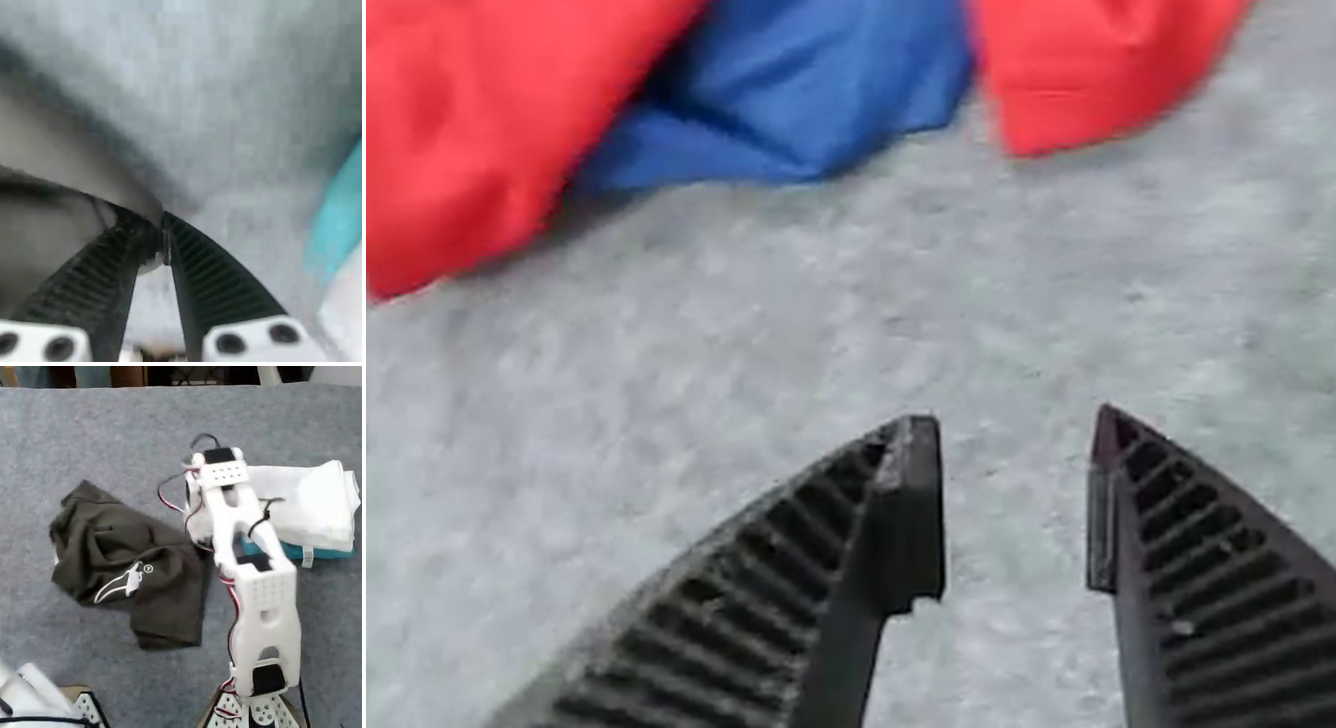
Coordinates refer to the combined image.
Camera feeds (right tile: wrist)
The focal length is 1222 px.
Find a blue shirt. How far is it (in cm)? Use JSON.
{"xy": [808, 50], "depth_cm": 21.9}
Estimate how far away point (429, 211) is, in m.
0.218
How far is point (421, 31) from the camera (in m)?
0.211
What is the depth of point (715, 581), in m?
0.098
